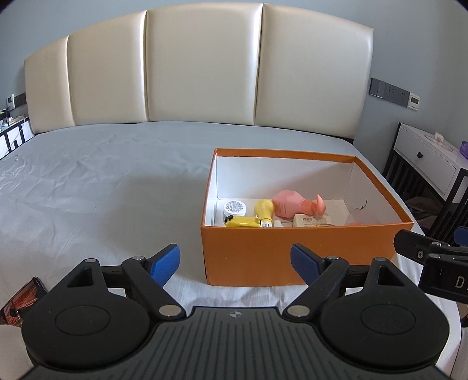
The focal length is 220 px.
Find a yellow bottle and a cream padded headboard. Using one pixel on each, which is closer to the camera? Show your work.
Yellow bottle: at (263, 211), depth ≈ 38.9 cm
Cream padded headboard: at (202, 67), depth ≈ 74.3 cm
Comparison: 38.9 < 74.3
Closer: yellow bottle
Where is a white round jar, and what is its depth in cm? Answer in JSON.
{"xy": [234, 208], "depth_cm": 38.5}
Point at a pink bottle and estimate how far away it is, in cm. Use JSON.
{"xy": [288, 205], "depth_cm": 38.4}
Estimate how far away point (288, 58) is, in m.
0.690
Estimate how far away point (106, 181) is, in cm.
50.3
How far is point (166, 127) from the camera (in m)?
0.833
